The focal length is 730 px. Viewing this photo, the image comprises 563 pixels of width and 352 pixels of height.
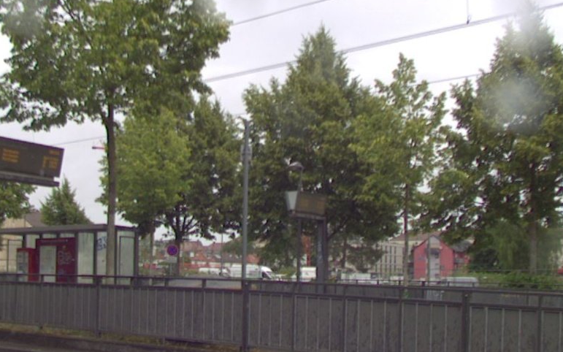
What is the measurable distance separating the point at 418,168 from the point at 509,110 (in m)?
10.7

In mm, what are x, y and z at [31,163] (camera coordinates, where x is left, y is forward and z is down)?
(4916, 13925, -244)

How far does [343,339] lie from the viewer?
27.9ft

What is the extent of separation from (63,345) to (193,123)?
32.2 m

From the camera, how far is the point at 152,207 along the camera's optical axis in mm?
26196

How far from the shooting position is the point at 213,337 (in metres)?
9.53

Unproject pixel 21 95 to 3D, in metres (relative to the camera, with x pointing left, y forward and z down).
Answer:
(4.54, 12.47, -1.38)

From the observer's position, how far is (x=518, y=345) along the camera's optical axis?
742 cm

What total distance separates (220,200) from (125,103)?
29.6 meters

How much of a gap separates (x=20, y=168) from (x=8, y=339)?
11.4ft

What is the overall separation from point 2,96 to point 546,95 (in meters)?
22.5

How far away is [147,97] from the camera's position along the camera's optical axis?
10984mm

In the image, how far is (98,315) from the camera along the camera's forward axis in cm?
1082

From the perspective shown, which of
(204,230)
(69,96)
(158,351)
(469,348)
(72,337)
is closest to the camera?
(469,348)

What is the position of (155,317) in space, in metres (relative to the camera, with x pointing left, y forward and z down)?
(1.80, 10.15, 1.95)

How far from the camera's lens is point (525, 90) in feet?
97.5

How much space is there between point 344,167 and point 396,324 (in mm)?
25739

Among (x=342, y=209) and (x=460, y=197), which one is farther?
(x=342, y=209)

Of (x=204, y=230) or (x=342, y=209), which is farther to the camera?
(x=204, y=230)

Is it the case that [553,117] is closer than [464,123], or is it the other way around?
[553,117]

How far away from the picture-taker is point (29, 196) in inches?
1246

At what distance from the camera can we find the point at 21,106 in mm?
12351

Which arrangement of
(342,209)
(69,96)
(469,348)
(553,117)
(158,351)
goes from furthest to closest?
(342,209) → (553,117) → (69,96) → (158,351) → (469,348)
